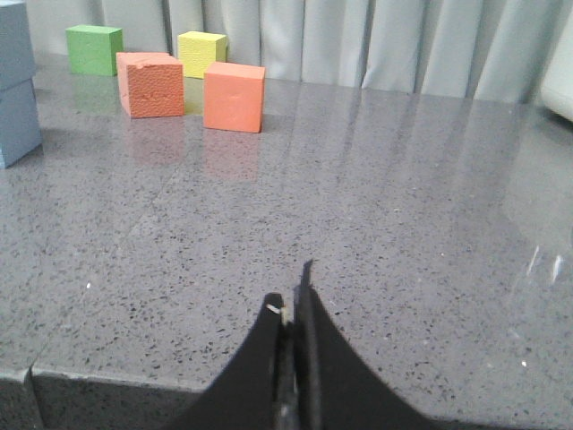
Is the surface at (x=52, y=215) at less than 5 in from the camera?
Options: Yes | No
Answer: No
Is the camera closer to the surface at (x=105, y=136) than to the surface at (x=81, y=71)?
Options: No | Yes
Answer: Yes
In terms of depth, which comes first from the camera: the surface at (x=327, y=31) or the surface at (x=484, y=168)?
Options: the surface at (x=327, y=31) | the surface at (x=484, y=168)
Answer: the surface at (x=484, y=168)
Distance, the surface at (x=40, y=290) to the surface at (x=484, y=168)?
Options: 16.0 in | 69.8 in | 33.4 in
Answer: 16.0 in
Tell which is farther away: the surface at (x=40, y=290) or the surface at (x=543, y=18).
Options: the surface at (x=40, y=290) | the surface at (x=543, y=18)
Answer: the surface at (x=543, y=18)
